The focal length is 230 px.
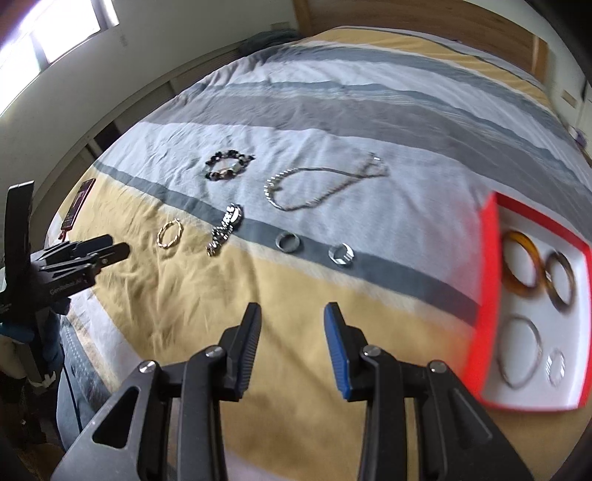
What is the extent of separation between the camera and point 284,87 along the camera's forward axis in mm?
463

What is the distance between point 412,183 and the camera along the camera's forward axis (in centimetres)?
22.1

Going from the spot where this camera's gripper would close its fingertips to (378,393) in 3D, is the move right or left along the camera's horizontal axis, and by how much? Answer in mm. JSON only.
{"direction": "right", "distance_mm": 25}

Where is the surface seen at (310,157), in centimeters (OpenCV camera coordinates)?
(2.2, -11.5, 26.9)

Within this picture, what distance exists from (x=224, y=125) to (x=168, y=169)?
0.468 feet

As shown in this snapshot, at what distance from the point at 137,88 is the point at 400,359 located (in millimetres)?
1571

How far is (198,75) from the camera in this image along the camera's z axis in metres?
1.127

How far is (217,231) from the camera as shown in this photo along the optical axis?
241mm

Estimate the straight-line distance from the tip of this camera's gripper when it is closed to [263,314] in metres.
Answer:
0.059

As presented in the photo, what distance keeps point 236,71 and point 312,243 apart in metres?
0.853

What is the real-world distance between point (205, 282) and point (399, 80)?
61.9 centimetres

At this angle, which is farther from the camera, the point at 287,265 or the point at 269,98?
the point at 269,98

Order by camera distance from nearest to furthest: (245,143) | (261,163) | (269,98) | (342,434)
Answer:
1. (342,434)
2. (261,163)
3. (245,143)
4. (269,98)

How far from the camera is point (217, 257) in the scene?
22.3 cm

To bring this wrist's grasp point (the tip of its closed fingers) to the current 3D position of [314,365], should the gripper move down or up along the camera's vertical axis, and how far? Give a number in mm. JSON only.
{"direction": "down", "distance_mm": 47}

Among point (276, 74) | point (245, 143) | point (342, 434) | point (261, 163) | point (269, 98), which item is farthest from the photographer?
point (276, 74)

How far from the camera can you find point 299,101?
1.286 feet

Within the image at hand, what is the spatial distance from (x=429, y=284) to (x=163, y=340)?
0.800 feet

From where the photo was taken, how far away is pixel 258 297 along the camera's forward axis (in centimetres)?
19.0

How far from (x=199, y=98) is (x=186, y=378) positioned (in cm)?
73.0

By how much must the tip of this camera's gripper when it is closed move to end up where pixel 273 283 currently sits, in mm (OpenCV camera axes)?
(-17, -7, 65)

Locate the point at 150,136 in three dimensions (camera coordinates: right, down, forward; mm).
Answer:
(-354, -282, 434)

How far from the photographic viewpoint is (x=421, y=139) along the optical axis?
0.259 m

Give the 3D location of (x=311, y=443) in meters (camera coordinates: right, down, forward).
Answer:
(0.013, 0.137, 0.116)

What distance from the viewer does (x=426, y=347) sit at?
0.136 meters

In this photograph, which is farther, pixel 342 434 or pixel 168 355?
pixel 168 355

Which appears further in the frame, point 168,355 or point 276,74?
point 276,74
